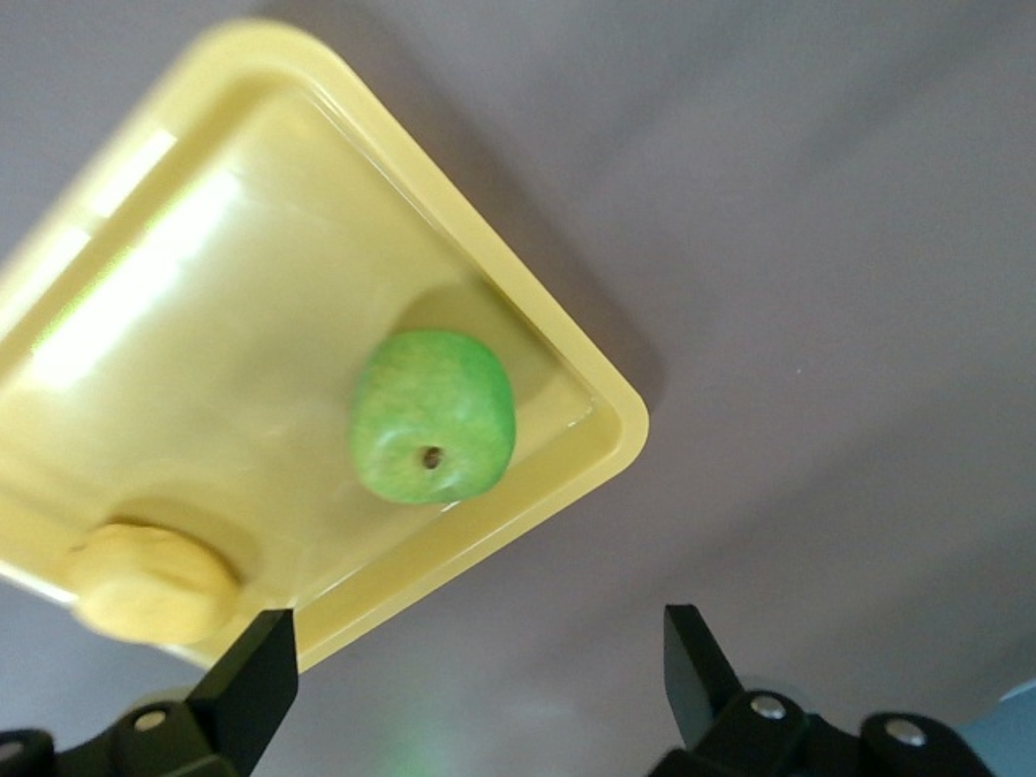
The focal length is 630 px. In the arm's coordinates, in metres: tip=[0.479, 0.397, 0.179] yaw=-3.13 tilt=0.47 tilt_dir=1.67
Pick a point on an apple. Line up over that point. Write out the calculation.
Apple: pixel (433, 403)
Spot straight below the gripper: (478, 315)
Offset right in the image ~ -0.020 m
Offset up in the image ~ -0.011 m
Image right, in the arm's axes = (cos(yaw), sin(yaw)) = (cos(-3.13), sin(-3.13)) = (-1.000, -0.012)
Image up, in the arm's axes = (-sin(yaw), cos(yaw)) = (0.012, -1.000)
Move = offset right * image right + offset up * image up = -0.020 * (-1.000, -0.012) + (-0.011) * (0.012, -1.000) = (0.020, 0.011) m
Target = tip + move = (0.479, 0.397) + (0.020, 0.011) = (0.499, 0.408) m
Distance to move = sqrt(0.020**2 + 0.011**2) = 0.023 m
Lined up to begin with (within 0.02 m)? 0.023 >= 0.02, so no
